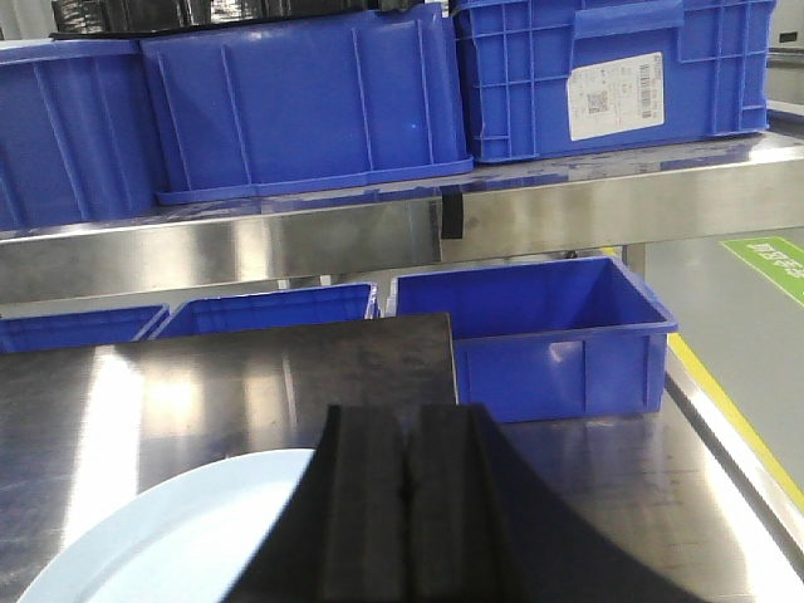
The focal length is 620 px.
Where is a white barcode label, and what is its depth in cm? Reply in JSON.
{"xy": [616, 97], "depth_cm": 65.7}
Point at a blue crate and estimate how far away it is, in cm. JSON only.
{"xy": [559, 339], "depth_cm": 107.9}
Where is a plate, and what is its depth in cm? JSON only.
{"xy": [180, 543], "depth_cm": 30.8}
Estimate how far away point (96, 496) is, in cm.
35.0
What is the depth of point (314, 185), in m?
0.658
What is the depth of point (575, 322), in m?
1.306
